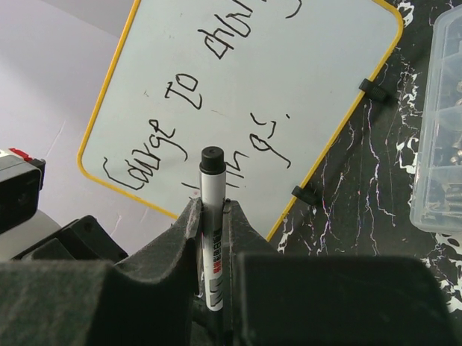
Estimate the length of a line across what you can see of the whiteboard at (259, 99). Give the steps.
Physical span ≈ 27.8 cm
Endpoints: (118, 46), (339, 130)
Apparent span = √((339 − 118)² + (130 − 46)²) = 236 px
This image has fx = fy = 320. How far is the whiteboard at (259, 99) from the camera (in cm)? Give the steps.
Depth = focal length × physical span / apparent span = 320 × 27.8 / 236 = 37.7 cm
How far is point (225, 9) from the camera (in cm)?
35.2
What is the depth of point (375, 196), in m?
0.345
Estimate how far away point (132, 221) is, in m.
0.769
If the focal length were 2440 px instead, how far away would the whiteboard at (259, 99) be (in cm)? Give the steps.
Depth = focal length × physical span / apparent span = 2440 × 27.8 / 236 = 287.4 cm
